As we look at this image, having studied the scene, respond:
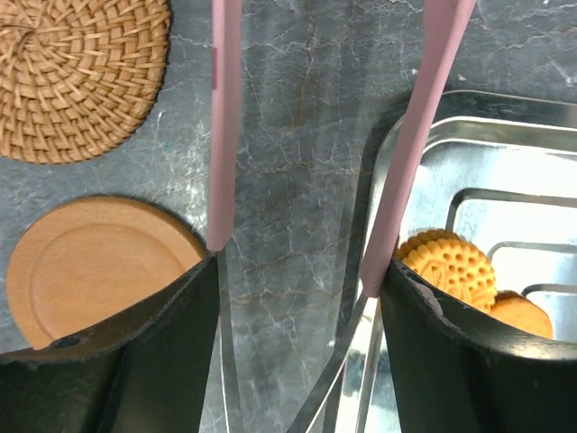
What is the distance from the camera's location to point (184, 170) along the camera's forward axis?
168 millimetres

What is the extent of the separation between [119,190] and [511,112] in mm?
170

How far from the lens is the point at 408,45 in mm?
159

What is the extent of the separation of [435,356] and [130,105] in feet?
0.460

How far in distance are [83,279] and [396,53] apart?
16.5cm

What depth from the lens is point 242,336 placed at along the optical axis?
18.9 centimetres

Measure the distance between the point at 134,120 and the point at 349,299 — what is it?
0.404ft

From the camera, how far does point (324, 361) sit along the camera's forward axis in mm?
194

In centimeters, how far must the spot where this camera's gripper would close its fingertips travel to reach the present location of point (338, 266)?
3.8

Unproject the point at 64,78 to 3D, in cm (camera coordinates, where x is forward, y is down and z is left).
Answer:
(15.2, -5.3, 8.6)

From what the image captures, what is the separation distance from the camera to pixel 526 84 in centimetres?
16.4

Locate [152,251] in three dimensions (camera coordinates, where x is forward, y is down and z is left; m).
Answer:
(0.171, 0.015, 0.059)

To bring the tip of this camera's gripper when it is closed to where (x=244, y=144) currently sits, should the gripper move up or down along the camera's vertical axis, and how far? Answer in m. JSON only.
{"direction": "up", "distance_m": 0.050}

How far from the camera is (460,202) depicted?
17.6cm

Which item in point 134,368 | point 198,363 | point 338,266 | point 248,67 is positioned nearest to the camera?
point 134,368

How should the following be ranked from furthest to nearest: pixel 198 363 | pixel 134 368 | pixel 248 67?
pixel 248 67 → pixel 198 363 → pixel 134 368

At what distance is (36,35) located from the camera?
0.148m

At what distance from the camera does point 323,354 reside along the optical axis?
0.634ft

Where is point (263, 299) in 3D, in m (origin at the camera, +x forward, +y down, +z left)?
(0.185, 0.039, 0.012)

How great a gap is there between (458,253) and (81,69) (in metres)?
0.171

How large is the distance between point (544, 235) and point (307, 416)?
0.489 ft

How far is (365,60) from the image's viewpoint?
0.160 meters

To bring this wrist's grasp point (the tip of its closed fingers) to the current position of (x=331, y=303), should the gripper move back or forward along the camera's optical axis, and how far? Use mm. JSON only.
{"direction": "forward", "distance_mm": 37}

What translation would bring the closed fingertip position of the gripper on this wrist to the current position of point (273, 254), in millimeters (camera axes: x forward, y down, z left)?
(30, -2, 11)

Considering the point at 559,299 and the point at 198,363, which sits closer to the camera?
the point at 198,363

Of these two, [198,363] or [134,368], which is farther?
[198,363]

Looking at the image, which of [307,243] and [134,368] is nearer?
[134,368]
